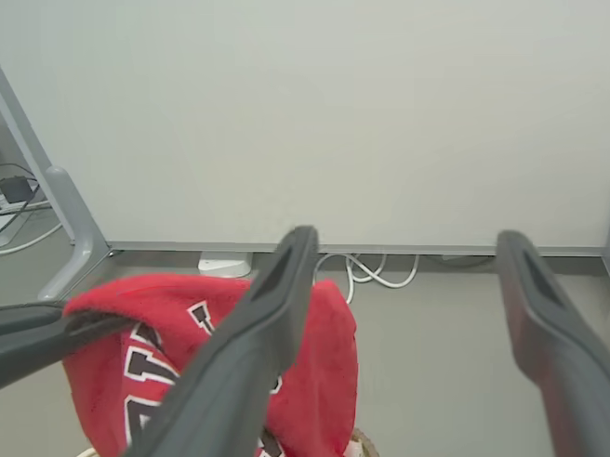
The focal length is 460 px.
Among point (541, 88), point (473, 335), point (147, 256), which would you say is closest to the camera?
point (541, 88)

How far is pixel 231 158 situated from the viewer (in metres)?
0.768

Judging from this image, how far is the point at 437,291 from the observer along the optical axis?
2.543 ft

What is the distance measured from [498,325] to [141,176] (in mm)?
647

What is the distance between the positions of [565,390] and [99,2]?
2.495ft

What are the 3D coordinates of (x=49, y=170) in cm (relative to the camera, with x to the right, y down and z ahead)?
(-43.5, -10.2, 89.3)

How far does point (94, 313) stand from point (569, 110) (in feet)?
1.927

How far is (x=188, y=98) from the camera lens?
724 mm

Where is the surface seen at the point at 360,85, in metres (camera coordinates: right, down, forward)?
(0.075, -0.198, 0.625)

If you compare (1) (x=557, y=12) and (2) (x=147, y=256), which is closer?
(1) (x=557, y=12)

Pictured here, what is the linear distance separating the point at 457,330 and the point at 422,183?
9.56 inches

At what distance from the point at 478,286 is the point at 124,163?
0.639 metres

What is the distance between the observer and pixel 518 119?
1.904 feet

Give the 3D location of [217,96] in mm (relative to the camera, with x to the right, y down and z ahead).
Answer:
(-125, -195, 705)

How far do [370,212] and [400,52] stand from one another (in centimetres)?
26.8

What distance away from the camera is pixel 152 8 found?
2.142 feet

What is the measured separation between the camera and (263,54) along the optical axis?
0.642 m

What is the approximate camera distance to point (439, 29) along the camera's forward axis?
1.796ft

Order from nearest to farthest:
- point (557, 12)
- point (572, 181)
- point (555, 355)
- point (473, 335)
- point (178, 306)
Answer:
point (555, 355), point (178, 306), point (557, 12), point (572, 181), point (473, 335)

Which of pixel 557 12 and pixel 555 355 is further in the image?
pixel 557 12

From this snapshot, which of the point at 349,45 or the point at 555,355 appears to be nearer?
the point at 555,355

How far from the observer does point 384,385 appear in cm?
65.3

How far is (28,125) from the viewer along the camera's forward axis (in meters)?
0.857
